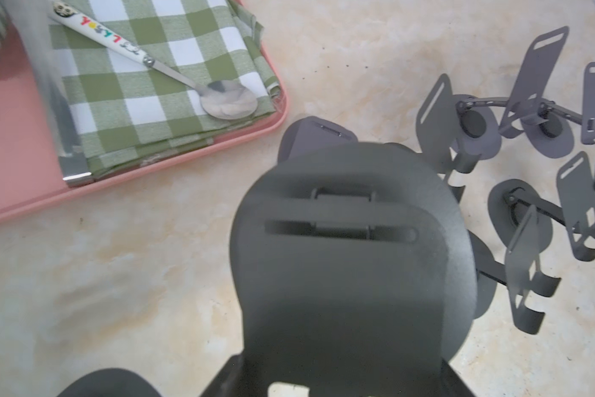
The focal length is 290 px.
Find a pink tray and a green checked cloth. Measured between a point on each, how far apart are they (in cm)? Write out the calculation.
Pink tray: pixel (7, 166), depth ≈ 21.0 cm
Green checked cloth: pixel (140, 118), depth ≈ 23.0 cm
Difference across the image ≈ 9.3 cm
Depth difference = 23.0 − 21.0 = 2.0 cm
Total distance = √(difference across the image² + depth difference²) = √(9.3² + 2.0²) = 9.5 cm
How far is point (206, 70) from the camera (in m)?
0.26
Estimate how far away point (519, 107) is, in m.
0.28
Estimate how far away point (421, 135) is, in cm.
20.1
